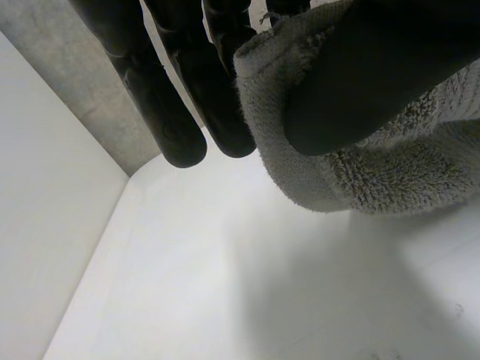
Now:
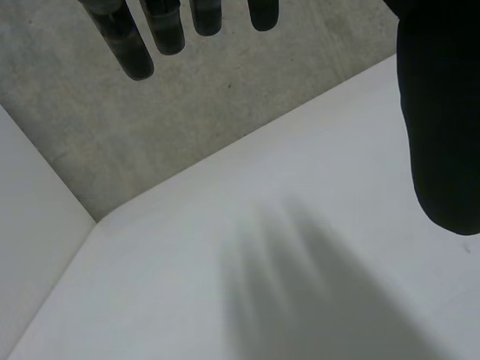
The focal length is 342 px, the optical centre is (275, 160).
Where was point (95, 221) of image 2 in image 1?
[128, 176]
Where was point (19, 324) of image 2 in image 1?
[78, 264]
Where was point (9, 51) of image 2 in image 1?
[28, 3]
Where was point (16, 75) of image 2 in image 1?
[38, 28]
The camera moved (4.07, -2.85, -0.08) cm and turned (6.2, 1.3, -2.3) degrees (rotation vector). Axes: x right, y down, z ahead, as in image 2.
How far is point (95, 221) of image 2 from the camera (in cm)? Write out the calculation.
Same point in image 1: (128, 176)
Lens distortion: small
Without the rotation = (128, 176) rotated by (-6.2, -1.3, 2.3) degrees = (116, 208)
Shift in x = 116 − 95 = 21 px
Pixels from centre = 116 − 275 = -159 px
Depth = (focal length × move right − pixels from centre × move ahead) ÷ shift = (342 × 4.07 − (-159) × (-0.08)) ÷ 21 = (1391.94 − 12.72) ÷ 21 = 1379.22 ÷ 21 = 65.7 cm
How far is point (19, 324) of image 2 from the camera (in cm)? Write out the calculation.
Same point in image 1: (78, 264)
Lens distortion: small
Without the rotation = (78, 264) rotated by (-6.2, -1.3, 2.3) degrees = (54, 299)
Shift in x = 54 − 19 = 35 px
Pixels from centre = 54 − 275 = -221 px
Depth = (focal length × move right − pixels from centre × move ahead) ÷ shift = (342 × 4.07 − (-221) × (-0.08)) ÷ 35 = (1391.94 − 17.68) ÷ 35 = 1374.26 ÷ 35 = 39.3 cm
